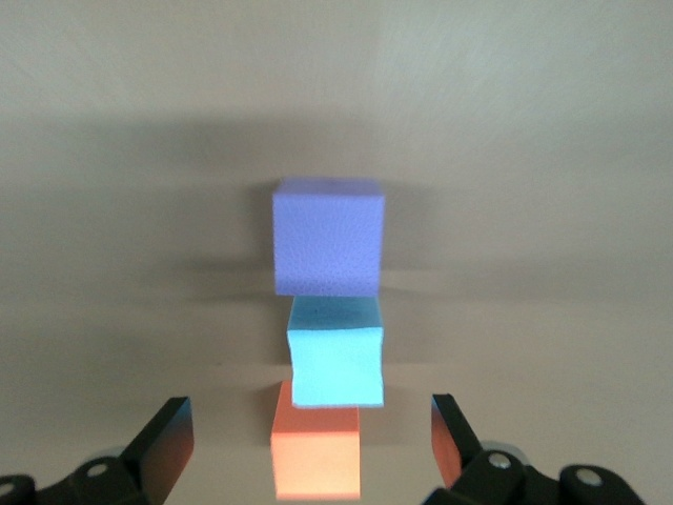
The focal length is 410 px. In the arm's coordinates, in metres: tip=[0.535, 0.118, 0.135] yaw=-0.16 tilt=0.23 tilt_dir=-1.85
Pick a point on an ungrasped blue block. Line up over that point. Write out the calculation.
Ungrasped blue block: at (334, 331)
Spot straight below the gripper: (319, 343)
Gap right in the image ≈ 0.008 m
Gap up in the image ≈ 0.007 m
Image right, in the arm's axes = (cos(yaw), sin(yaw)) = (cos(-0.16), sin(-0.16)) = (0.987, -0.159)
Image up, in the arm's axes = (-sin(yaw), cos(yaw)) = (0.159, 0.987)
Move = gap right · image right + gap up · image up = 0.008 · (0.987, -0.159) + 0.007 · (0.159, 0.987) = (0.009, 0.006) m
Goal = tip + move = (0.535, 0.118) + (0.009, 0.006) = (0.544, 0.124) m
Length of the move = √(0.009² + 0.006²) = 0.011 m
Lined up already (within 0.02 m)? 0.011 < 0.02, so yes
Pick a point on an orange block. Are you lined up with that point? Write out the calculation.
Orange block: at (313, 441)
Spot straight below the gripper: (319, 343)
Gap right in the image ≈ -0.009 m
Gap up in the image ≈ -0.101 m
Image right, in the arm's axes = (cos(yaw), sin(yaw)) = (cos(-0.16), sin(-0.16)) = (0.987, -0.159)
Image up, in the arm's axes = (-sin(yaw), cos(yaw)) = (0.159, 0.987)
Move = gap right · image right + gap up · image up = -0.009 · (0.987, -0.159) + (-0.101) · (0.159, 0.987) = (-0.025, -0.098) m
Goal = tip + move = (0.535, 0.118) + (-0.025, -0.098) = (0.510, 0.020) m
Length of the move = √((-0.025)² + (-0.098)²) = 0.101 m
Lined up (within 0.02 m)? 0.101 ≥ 0.02, so no
